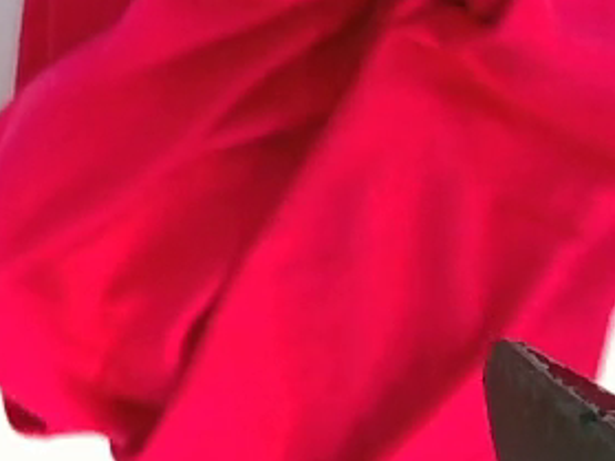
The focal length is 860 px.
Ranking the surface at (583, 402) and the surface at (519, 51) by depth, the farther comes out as the surface at (519, 51).
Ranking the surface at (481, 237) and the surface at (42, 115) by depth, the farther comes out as the surface at (481, 237).
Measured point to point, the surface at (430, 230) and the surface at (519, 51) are two inches apart.
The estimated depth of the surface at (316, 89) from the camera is eight inches.
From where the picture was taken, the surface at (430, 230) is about eight inches away.
